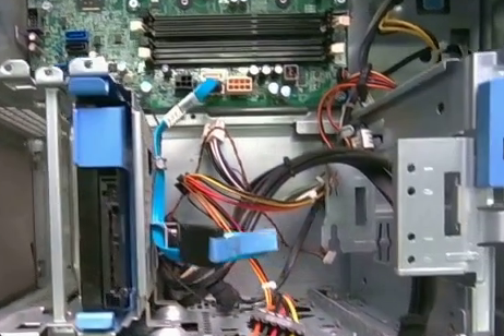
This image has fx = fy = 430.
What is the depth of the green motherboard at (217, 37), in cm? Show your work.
True size ≈ 22.9 cm
Opposite edges: (30, 37), (345, 37)
Size in pixels = 345 - 30 = 315 px
Depth = focal length × true size / size in pixels = 430 × 22.9 / 315 = 31.3 cm
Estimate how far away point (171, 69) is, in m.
0.325
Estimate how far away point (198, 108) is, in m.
0.333
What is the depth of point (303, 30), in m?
0.320
